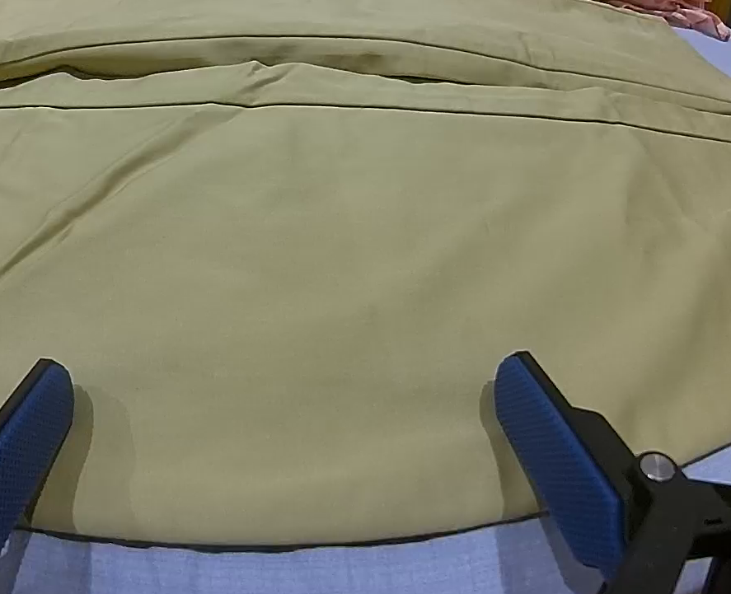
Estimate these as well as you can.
Give the 3D distance separating the spot at pixel (515, 146) and the spot at pixel (84, 195). In inches, please.
6.7 inches
distance from camera to the spot at pixel (84, 195) (inches)?
6.0 inches
How far are the spot at pixel (584, 474) and the spot at pixel (424, 126) from each other (inches)?
6.2 inches
Where along the depth axis is the spot at pixel (515, 146), counting from the camera (inches)?
7.9 inches
